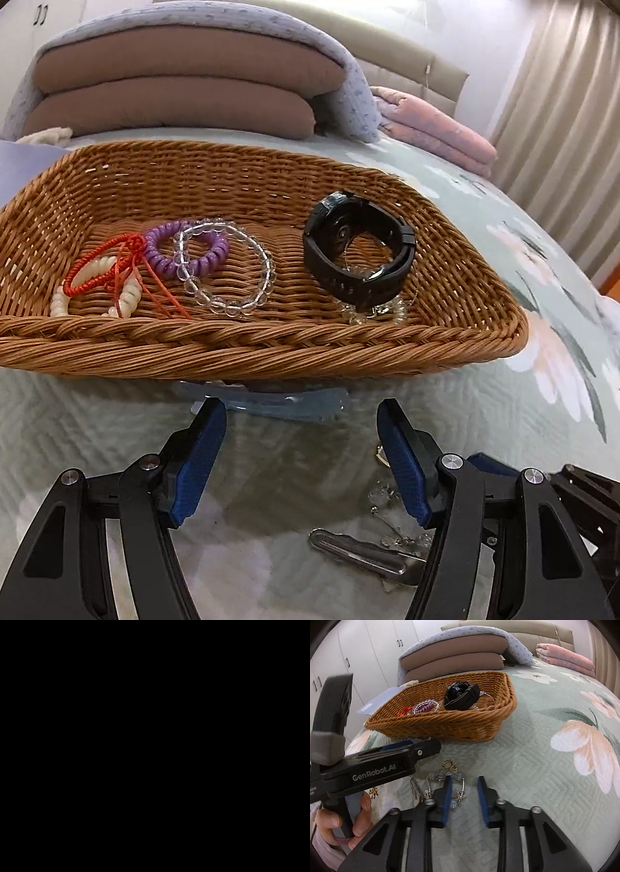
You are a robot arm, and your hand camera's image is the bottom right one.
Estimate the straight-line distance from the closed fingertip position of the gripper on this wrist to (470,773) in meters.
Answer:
0.01

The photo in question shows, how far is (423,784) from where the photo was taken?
14.3 cm

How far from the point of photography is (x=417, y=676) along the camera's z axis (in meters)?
0.58

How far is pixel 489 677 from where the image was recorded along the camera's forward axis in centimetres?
22.4

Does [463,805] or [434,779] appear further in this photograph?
[434,779]

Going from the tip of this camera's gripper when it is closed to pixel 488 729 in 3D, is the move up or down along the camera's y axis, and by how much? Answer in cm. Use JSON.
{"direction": "up", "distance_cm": 5.9}

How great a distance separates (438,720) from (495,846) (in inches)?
5.42

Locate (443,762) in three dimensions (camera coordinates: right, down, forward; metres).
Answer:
(-0.029, 0.018, 0.160)

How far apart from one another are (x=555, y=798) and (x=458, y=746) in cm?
14.7

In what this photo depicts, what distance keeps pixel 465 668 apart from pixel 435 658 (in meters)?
0.19

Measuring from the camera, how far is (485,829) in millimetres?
93

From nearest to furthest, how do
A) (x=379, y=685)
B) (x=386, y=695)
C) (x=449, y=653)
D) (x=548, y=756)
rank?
1. (x=548, y=756)
2. (x=386, y=695)
3. (x=449, y=653)
4. (x=379, y=685)

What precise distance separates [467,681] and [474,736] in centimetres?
16.6

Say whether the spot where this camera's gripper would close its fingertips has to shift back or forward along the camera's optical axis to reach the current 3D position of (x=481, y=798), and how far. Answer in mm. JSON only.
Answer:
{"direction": "back", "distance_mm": 32}

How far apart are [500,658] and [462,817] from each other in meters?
0.66

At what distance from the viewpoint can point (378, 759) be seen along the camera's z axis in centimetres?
6.9

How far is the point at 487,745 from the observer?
0.537 feet

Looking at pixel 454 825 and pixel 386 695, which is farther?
pixel 386 695

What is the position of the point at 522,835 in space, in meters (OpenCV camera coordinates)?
(0.053, 0.080, 0.078)

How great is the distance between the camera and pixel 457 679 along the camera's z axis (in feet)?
0.81

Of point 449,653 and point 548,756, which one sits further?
point 449,653

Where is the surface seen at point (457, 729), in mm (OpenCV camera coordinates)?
(-9, -24, 144)

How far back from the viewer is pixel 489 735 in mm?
156

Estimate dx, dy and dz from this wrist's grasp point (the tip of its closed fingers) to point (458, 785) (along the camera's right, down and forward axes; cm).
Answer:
(-0.8, 0.5, 0.4)

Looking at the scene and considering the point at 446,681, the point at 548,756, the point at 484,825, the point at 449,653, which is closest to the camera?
the point at 484,825

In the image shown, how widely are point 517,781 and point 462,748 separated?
3.52 inches

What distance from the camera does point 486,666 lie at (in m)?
0.48
